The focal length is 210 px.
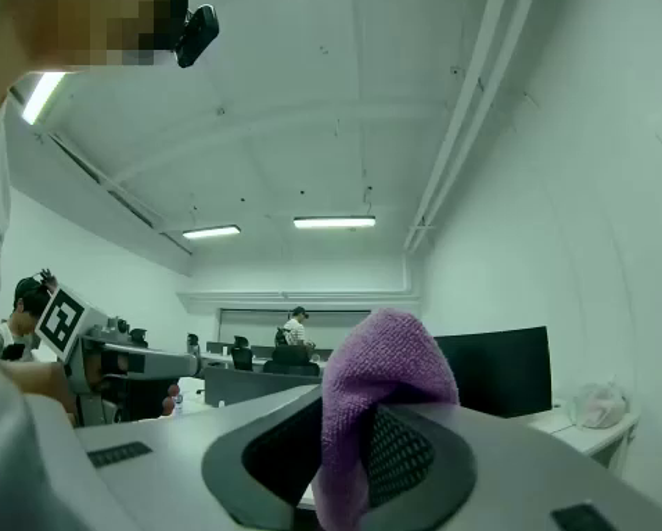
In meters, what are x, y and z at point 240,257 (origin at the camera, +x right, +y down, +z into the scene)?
(-2.266, -0.228, 5.038)

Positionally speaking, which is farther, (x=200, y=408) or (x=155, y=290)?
(x=155, y=290)

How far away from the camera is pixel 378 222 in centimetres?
402.8

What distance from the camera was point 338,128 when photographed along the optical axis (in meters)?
2.354

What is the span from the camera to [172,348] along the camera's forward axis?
13.590ft

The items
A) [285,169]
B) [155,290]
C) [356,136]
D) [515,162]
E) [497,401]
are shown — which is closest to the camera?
[497,401]

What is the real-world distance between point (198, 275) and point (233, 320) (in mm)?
1582

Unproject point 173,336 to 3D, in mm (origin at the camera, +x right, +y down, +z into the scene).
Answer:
(-3865, 1645, 4281)

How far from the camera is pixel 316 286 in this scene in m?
4.493

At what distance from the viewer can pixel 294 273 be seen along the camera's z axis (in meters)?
4.663

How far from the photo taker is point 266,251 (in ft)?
16.265

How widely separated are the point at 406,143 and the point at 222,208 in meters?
3.461

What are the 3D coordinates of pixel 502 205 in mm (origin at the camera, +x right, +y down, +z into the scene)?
(1582, -591, 1586)

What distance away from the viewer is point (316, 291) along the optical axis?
396.7cm

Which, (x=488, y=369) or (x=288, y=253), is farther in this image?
(x=288, y=253)

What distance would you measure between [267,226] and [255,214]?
451 millimetres

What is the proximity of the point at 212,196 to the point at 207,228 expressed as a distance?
2.030ft

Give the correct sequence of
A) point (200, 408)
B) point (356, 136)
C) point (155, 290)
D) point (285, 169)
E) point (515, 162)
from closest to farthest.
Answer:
point (200, 408)
point (515, 162)
point (356, 136)
point (285, 169)
point (155, 290)

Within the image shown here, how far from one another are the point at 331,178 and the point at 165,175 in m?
2.848

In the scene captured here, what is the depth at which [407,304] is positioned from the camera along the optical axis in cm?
421.8

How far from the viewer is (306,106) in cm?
207.1

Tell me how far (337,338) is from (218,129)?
423.7cm

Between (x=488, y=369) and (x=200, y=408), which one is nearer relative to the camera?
(x=488, y=369)
